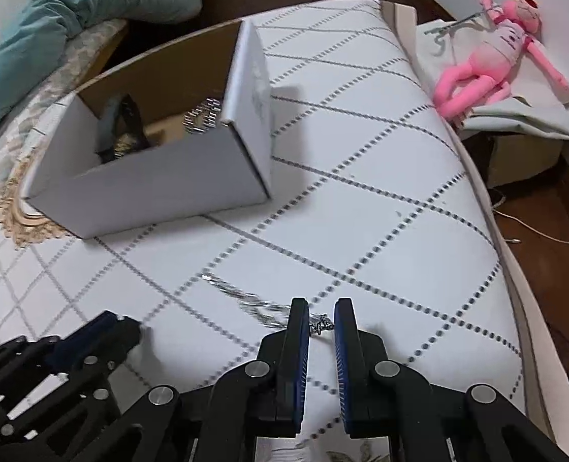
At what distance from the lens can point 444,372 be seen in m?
0.127

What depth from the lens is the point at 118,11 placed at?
0.636 metres

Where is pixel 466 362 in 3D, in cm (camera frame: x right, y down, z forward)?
(8.8, 6.6, 12.6)

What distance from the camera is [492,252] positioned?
15.0 cm

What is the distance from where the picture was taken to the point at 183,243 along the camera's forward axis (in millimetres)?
199

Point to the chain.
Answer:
[242,297]

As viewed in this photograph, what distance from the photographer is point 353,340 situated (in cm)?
9.1

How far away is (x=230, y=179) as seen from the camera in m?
0.173

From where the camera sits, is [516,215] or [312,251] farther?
[516,215]

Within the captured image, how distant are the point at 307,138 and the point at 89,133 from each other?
203 mm

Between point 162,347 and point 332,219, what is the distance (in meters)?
0.128

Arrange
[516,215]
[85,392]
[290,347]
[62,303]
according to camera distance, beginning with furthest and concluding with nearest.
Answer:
[516,215] → [62,303] → [85,392] → [290,347]

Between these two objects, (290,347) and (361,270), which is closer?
(290,347)

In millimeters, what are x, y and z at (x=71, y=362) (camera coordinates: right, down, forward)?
(-113, 67, 125)

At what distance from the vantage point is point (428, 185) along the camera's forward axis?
171mm

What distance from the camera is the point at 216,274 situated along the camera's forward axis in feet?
0.599

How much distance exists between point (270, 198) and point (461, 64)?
2.030 ft
